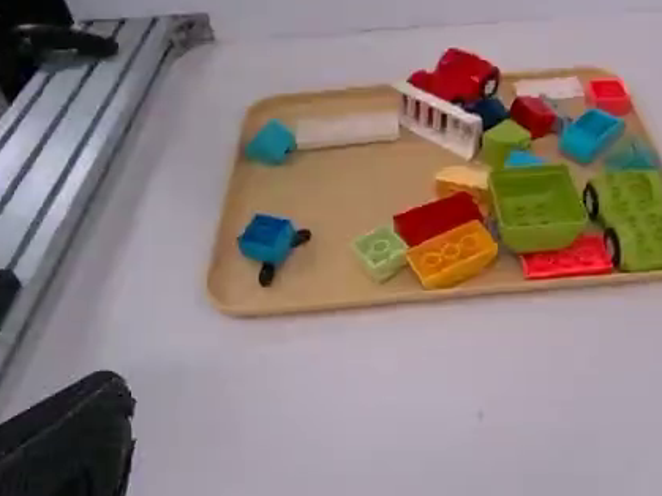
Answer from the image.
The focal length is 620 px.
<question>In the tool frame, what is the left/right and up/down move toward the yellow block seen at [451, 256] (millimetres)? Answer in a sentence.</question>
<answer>The in-plane displacement from the gripper axis to the yellow block seen at [451, 256] amounts to 18 millimetres right and 181 millimetres down.</answer>
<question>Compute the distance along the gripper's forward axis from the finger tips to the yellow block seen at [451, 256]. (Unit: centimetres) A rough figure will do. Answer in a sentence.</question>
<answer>Moving straight along its axis, the tool tip reaches the level of the yellow block seen at [451, 256] after 32 centimetres.</answer>
